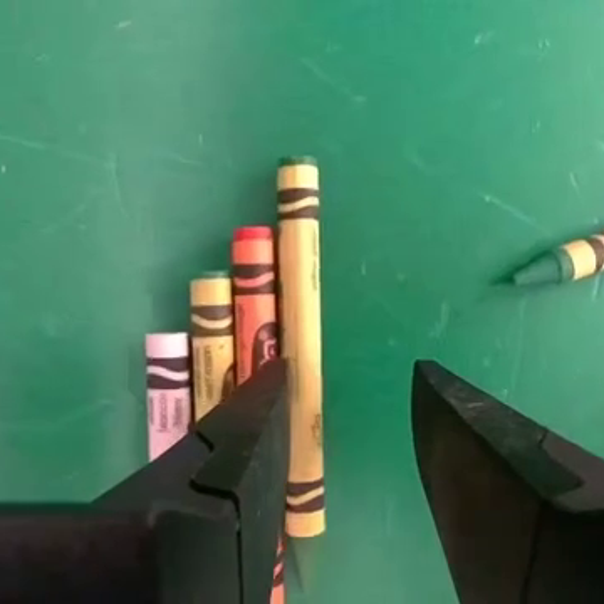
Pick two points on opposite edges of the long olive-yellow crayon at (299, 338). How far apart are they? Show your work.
Physical size ~ 7.8 cm
Edge pixels: (296, 160), (303, 537)
Size in the image = sqrt((303 - 296)**2 + (537 - 160)**2) = 377 px
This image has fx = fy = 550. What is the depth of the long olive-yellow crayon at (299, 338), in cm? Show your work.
Distance = focal length * physical size / size in the image = 550 * 7.8 / 377 = 11.4 cm
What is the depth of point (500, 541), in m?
0.070
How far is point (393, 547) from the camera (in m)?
0.121
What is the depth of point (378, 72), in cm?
12.2
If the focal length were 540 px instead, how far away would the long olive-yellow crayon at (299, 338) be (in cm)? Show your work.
Distance = focal length * physical size / size in the image = 540 * 7.8 / 377 = 11.2 cm
